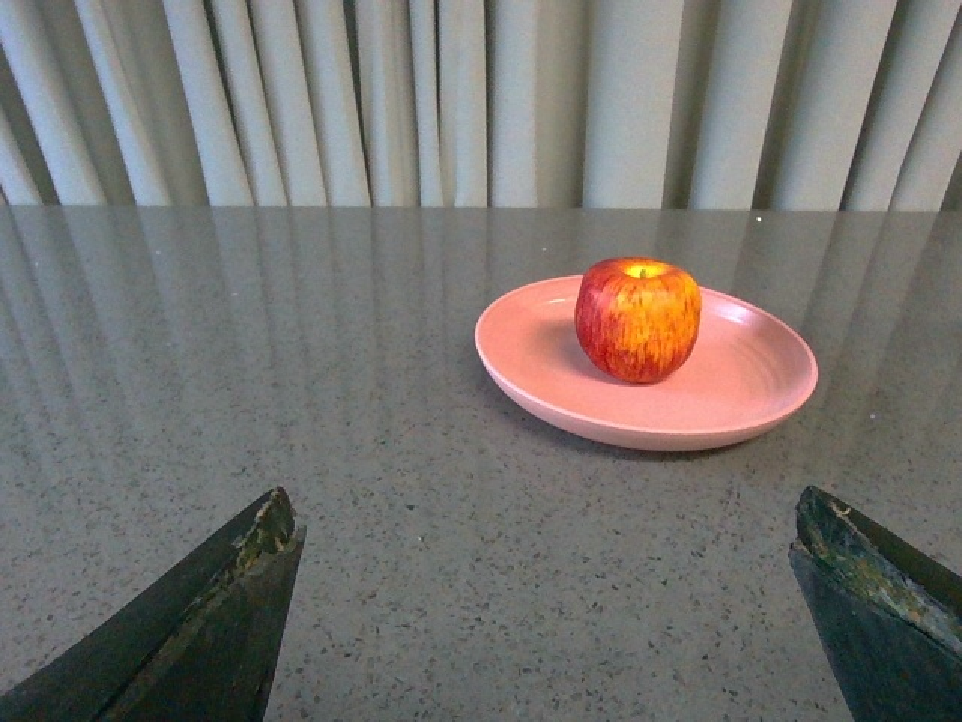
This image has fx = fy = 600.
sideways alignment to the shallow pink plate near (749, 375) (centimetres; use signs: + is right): +15.1
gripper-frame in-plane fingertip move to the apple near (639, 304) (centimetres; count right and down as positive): [+7.6, +6.0]
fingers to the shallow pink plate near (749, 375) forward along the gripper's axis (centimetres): 22.8
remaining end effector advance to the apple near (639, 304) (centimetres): 21.5
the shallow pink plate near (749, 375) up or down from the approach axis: down
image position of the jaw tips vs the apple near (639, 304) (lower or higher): lower
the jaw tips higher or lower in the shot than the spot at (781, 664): higher
